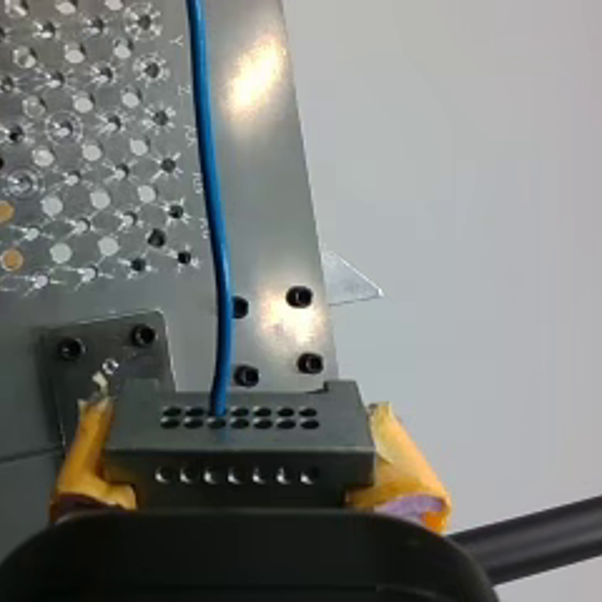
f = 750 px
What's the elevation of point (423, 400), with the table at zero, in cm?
~0.0cm
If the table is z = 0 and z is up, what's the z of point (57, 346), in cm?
~3.0cm
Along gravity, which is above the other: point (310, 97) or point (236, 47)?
point (236, 47)
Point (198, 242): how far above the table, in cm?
~2.6cm
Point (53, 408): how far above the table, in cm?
~3.0cm
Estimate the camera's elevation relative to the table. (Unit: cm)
~34.8cm
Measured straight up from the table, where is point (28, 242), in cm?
~2.6cm
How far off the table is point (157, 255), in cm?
~2.6cm
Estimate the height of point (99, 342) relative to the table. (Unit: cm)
~3.2cm
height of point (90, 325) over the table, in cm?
~3.2cm
